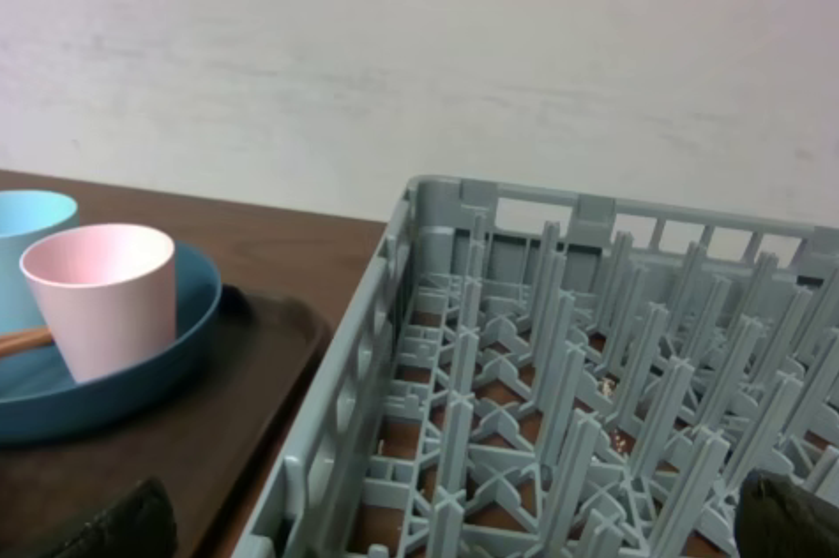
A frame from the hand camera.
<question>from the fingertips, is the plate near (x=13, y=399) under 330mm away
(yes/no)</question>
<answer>Yes.</answer>
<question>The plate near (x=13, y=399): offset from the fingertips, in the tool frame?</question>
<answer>Left: 202mm, down: 76mm, forward: 153mm.</answer>
